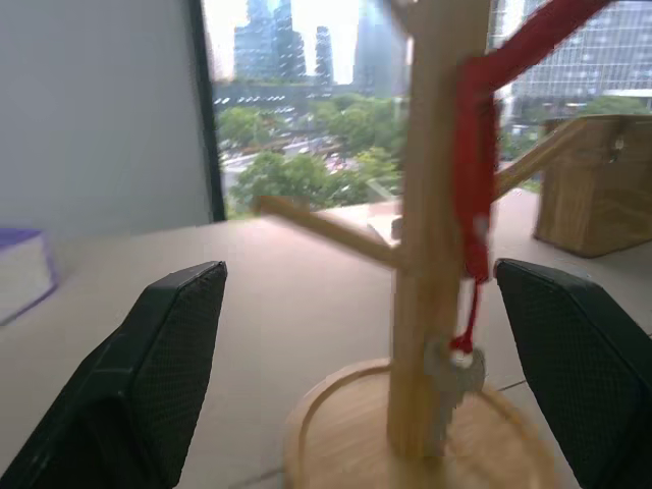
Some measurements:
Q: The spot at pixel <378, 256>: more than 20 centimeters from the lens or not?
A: no
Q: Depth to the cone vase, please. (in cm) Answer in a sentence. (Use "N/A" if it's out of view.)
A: N/A
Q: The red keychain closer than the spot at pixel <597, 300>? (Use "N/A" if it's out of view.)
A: no
